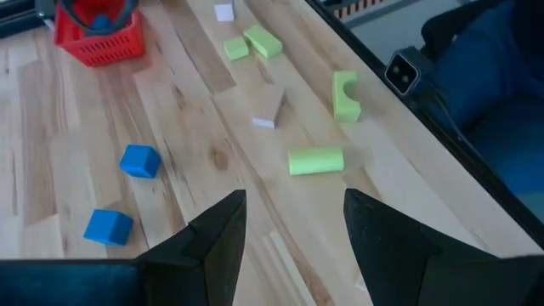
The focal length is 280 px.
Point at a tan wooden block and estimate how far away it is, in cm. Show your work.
Pixel: (269, 96)
Edge pixels: (256, 103), (280, 108)
Apparent size = √((280 - 256)² + (108 - 103)²) = 25 px
True size ≈ 3.4 cm
Depth = focal length · true size / apparent size = 280 · 3.4 / 25 = 38.1 cm
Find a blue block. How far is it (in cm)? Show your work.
Pixel: (140, 161)
Edge pixels: (124, 153), (157, 168)
Apparent size = √((157 - 124)² + (168 - 153)²) = 36 px
True size ≈ 4.0 cm
Depth = focal length · true size / apparent size = 280 · 4.0 / 36 = 31.1 cm
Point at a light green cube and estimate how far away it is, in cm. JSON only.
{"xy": [265, 42], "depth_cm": 41.8}
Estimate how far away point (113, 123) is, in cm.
37.9
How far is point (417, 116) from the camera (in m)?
0.359
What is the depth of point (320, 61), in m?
0.414
